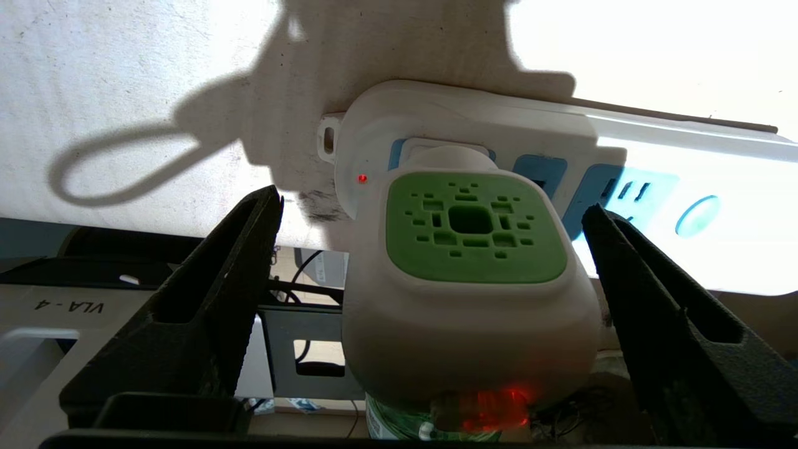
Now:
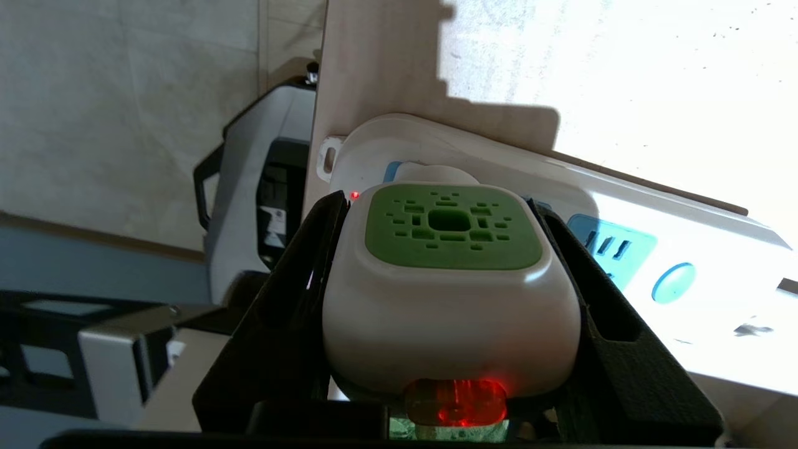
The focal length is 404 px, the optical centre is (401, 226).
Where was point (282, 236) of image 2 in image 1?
hidden
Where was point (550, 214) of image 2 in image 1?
on the gripper
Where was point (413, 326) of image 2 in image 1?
moved
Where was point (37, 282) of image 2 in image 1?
out of view
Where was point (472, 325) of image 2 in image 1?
moved
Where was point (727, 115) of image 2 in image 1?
out of view
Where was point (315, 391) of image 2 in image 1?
on the gripper
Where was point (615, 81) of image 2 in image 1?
out of view
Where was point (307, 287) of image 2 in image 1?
on the gripper
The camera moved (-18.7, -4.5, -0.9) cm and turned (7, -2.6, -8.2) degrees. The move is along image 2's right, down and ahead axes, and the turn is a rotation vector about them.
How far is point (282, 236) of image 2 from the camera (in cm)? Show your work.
In image 1: hidden, so can't triangulate
Depth ≈ 95.6 cm
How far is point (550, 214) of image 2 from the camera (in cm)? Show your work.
In image 1: it moves with the camera, so can't triangulate
Depth ≈ 10.8 cm
